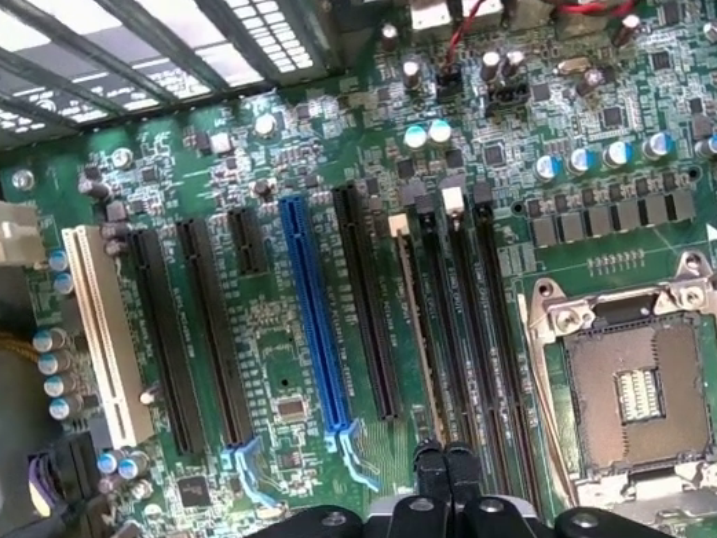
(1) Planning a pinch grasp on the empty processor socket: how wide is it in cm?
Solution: 4.8
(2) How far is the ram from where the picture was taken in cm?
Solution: 20.9
